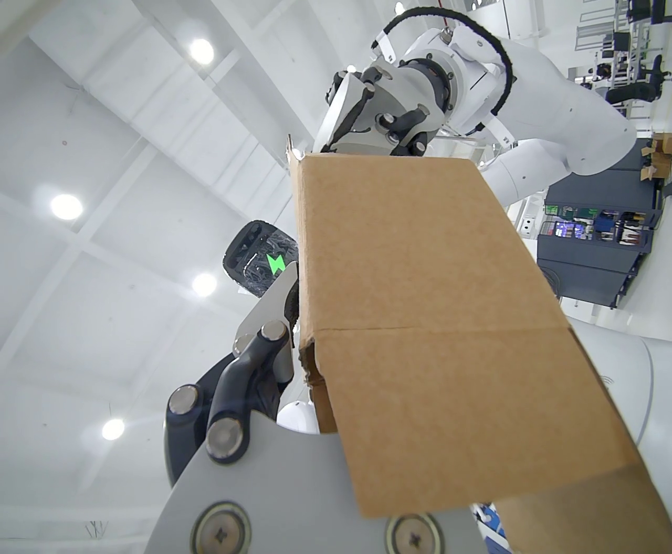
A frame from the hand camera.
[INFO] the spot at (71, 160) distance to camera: 2.46 metres
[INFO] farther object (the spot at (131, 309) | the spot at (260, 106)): The spot at (260, 106)
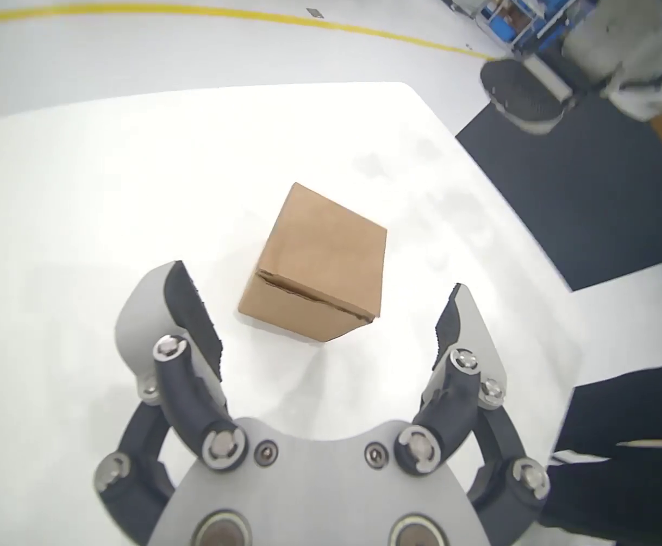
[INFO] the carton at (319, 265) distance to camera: 0.16 metres
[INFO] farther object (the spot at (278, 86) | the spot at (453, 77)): The spot at (453, 77)
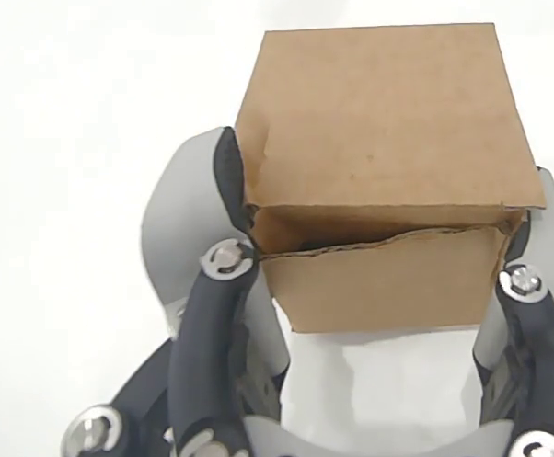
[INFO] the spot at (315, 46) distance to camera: 0.14 metres
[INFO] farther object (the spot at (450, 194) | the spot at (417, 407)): The spot at (417, 407)
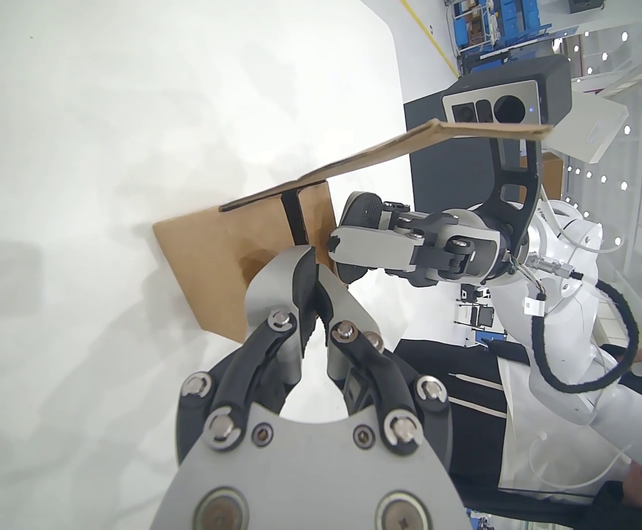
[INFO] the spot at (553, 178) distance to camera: 0.81 metres
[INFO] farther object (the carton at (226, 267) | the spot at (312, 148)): The spot at (312, 148)
